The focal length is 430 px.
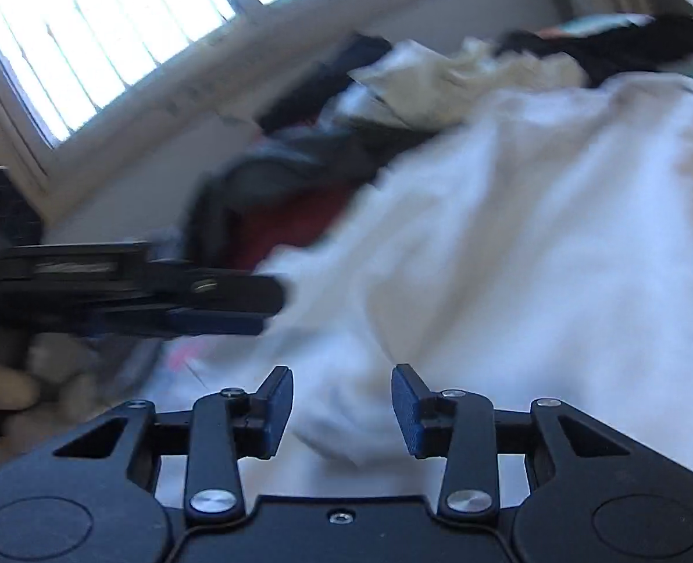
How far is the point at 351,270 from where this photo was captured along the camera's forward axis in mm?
354

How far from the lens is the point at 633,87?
0.300m

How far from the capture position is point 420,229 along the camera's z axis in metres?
0.355

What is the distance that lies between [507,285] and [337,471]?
0.153m

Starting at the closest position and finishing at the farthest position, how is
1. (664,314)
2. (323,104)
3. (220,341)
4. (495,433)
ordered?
(495,433), (664,314), (220,341), (323,104)

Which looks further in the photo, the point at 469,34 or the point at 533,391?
the point at 469,34

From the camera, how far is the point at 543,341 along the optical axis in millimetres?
215

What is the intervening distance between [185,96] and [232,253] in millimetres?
681

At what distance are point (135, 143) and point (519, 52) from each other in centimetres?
92.9

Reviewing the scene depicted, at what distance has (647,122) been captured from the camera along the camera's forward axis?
0.952ft

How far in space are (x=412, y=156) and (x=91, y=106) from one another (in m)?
1.033

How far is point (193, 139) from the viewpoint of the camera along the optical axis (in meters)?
1.012

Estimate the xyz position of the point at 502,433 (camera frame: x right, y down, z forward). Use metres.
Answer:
(0.033, 0.032, 0.084)

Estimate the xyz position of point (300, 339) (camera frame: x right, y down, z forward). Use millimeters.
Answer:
(-35, 45, 333)

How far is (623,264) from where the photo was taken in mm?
216

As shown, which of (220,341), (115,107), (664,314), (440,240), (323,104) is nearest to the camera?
(664,314)

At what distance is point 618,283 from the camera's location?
0.211 meters

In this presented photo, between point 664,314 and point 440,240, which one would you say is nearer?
point 664,314

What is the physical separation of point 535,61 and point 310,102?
1.437 ft

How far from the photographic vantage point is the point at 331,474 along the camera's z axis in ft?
0.716

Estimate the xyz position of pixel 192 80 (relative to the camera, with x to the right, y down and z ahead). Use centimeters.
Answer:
(-38.8, -50.7, 96.2)

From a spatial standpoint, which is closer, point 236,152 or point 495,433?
point 495,433

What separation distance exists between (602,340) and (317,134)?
408 mm
